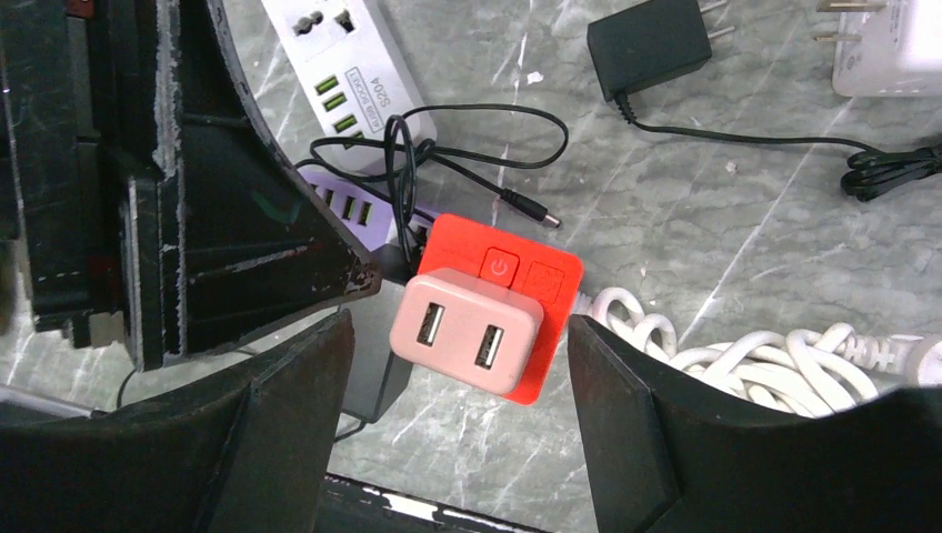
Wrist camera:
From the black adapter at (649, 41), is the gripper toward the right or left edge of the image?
left
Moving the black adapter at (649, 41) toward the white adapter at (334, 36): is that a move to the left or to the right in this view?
left
